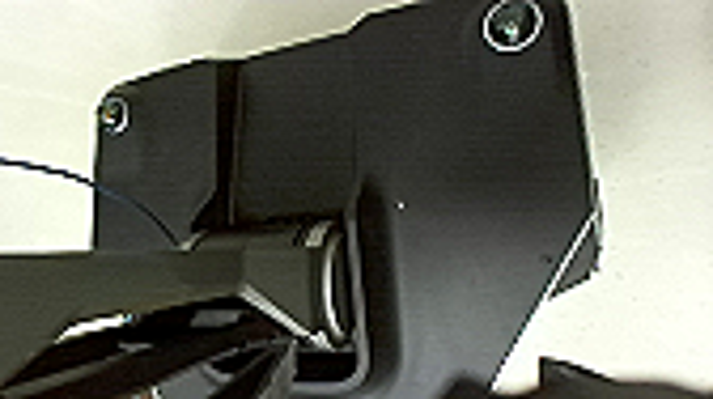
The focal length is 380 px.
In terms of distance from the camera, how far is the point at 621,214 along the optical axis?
58.0 centimetres

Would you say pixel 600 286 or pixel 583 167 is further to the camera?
pixel 600 286

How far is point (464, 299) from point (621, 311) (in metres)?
0.364

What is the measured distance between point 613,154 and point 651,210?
9.7 cm

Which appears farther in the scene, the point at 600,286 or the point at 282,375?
the point at 600,286

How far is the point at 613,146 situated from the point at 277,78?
0.510 metres

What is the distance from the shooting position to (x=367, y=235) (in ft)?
1.281

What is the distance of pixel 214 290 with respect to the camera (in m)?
0.259

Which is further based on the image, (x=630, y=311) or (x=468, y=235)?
(x=630, y=311)

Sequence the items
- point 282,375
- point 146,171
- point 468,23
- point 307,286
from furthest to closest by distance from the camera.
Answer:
point 146,171 → point 468,23 → point 307,286 → point 282,375

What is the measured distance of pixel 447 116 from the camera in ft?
1.294

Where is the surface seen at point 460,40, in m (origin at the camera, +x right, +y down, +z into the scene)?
(0.108, -0.164, 0.394)

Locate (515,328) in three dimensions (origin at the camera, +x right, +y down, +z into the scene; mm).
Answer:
(149, 121, 358)

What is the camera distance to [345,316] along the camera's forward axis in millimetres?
365

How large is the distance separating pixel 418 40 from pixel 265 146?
0.236 m

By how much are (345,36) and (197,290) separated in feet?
1.228

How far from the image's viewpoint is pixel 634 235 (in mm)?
574

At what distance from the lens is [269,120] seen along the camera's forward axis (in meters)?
0.516

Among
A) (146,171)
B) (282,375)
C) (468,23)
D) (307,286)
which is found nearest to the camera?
(282,375)

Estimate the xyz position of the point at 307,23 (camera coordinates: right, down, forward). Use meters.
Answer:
(-0.094, -0.345, 0.749)

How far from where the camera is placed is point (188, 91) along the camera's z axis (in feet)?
1.714

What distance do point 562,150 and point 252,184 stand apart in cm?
36.4

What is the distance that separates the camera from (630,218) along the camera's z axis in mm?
576
